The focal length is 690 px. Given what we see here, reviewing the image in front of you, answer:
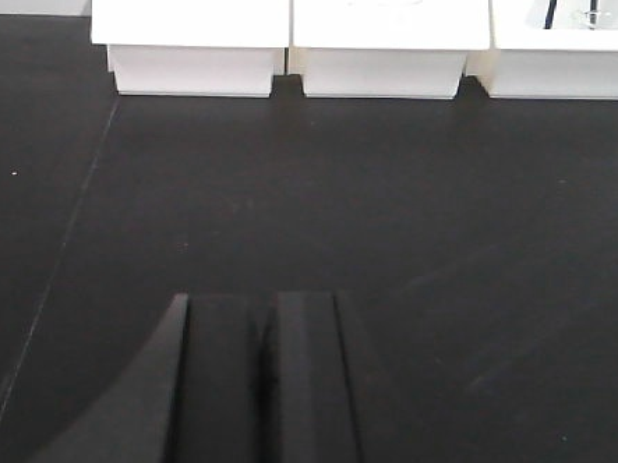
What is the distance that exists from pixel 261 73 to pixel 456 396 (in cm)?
32.7

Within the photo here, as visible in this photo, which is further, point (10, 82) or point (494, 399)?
point (10, 82)

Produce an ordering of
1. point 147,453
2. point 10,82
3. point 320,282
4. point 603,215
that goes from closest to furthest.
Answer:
point 147,453 → point 320,282 → point 603,215 → point 10,82

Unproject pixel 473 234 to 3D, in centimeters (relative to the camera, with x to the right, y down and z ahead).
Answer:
(9.9, 0.2, 42.8)

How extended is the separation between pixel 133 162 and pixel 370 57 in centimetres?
21.4

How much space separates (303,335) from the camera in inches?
3.87

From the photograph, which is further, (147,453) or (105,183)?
(105,183)

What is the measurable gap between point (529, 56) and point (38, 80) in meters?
0.413

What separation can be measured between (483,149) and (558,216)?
0.090 metres

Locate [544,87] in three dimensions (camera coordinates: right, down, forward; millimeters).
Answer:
(198, -123, 592)

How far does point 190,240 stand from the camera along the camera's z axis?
40.3 cm

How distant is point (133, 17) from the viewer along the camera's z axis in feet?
1.705

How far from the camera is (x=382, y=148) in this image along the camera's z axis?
0.513m

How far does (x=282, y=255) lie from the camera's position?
398mm

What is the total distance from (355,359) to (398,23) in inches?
19.11

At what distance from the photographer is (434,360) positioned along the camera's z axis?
1.117 feet

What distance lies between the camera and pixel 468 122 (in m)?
0.558

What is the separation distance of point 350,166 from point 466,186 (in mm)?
79

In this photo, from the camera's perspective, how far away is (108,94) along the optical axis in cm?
56.1

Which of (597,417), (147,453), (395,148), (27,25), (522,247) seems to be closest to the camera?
(147,453)

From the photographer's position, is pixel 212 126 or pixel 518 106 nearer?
pixel 212 126

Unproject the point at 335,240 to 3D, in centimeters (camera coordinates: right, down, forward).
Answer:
(1.6, 0.5, 41.3)

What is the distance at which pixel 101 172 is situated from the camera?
45.8 cm
